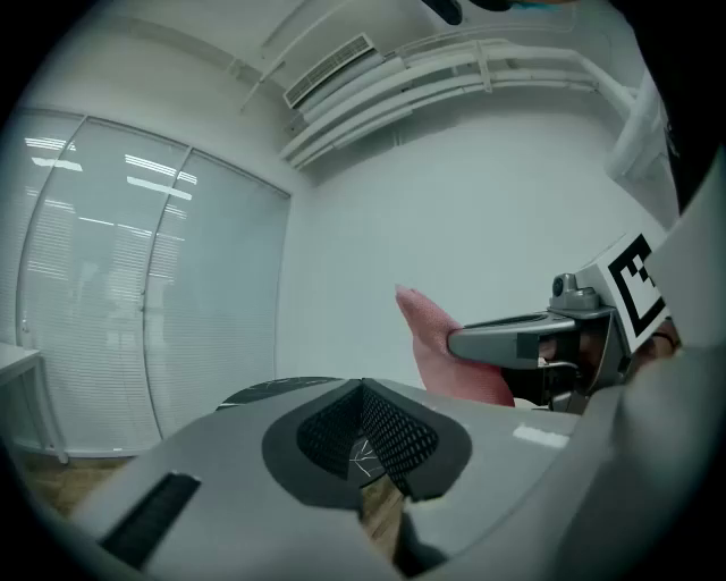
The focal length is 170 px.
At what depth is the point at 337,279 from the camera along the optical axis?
4.796 feet

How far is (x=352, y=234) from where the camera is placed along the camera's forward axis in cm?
146.0

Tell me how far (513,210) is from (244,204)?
2095mm

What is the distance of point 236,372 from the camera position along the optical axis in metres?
1.17

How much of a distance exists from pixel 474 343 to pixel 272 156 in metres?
2.26

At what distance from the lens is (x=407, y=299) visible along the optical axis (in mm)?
185

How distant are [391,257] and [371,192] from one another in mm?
695

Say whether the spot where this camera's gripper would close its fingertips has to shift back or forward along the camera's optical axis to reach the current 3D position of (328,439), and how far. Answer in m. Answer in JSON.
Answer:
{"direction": "back", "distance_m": 0.045}

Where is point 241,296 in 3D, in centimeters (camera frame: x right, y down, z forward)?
(-102.6, 4.7, 127.3)

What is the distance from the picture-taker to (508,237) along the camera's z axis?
822 mm

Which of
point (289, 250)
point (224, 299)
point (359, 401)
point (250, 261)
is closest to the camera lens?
point (359, 401)

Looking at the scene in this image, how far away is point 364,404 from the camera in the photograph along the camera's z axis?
0.311ft

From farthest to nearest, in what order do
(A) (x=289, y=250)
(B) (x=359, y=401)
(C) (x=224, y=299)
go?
(A) (x=289, y=250) > (C) (x=224, y=299) > (B) (x=359, y=401)

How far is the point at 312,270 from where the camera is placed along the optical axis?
1.66 m

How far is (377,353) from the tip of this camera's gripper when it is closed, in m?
1.14

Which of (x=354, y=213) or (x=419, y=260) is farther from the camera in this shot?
(x=354, y=213)

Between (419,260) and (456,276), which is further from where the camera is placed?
(419,260)

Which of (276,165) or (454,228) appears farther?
(276,165)

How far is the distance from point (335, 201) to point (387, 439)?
191.9 cm

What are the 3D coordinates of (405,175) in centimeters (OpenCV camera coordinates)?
(36.4, -98.2, 126.4)

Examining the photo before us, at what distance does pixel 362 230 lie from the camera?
141.0 cm

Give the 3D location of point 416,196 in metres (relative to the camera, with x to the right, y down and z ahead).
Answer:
(0.418, -0.726, 1.186)

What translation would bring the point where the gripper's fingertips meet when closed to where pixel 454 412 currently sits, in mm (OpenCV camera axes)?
(29, -4, -54)

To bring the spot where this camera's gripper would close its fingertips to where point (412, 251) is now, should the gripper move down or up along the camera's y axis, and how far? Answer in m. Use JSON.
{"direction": "up", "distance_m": 0.332}

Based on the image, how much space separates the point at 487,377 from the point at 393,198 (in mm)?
1453

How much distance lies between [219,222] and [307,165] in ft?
4.44

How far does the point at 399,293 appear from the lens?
7.54 inches
